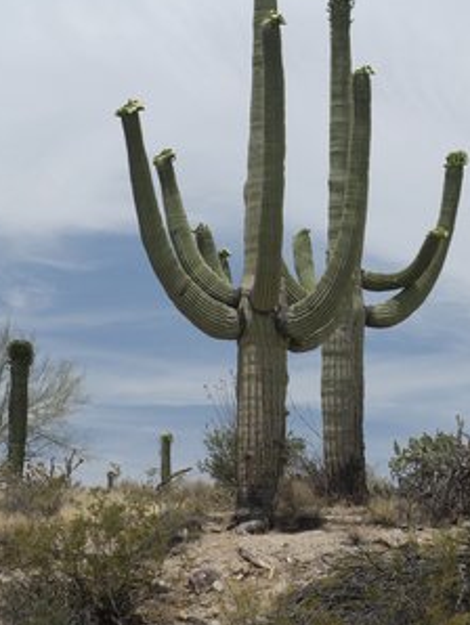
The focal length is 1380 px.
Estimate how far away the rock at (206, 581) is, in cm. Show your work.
Opposite edges: (187, 579), (222, 579)
Real span ~ 33.3 cm
Span in the image = 222 - 187 = 35 px
Depth = focal length * real span / span in the image = 1380 * 33.3 / 35 = 1313.0 cm
